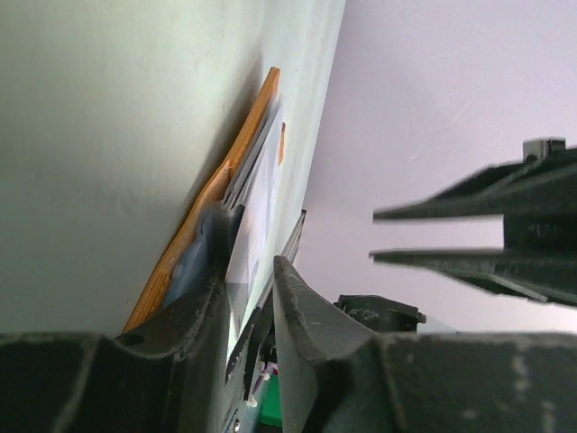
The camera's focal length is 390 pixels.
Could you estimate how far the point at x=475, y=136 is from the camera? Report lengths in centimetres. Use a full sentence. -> The range from the camera to the point at x=475, y=136 is 64.6 centimetres.
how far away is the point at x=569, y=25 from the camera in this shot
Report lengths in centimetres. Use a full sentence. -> Along the camera's viewing axis, the point at x=569, y=25 is 58.9 centimetres out.
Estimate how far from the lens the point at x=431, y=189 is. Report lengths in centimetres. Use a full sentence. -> Measured from the camera, the point at x=431, y=189 is 68.0 centimetres away.
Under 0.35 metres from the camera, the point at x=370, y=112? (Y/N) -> N
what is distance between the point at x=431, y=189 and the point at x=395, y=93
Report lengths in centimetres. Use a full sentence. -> From the point at x=431, y=189 to the point at x=395, y=93 it is 17.3 centimetres.
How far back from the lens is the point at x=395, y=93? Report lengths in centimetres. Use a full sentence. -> From the lens, the point at x=395, y=93 is about 64.8 centimetres away.
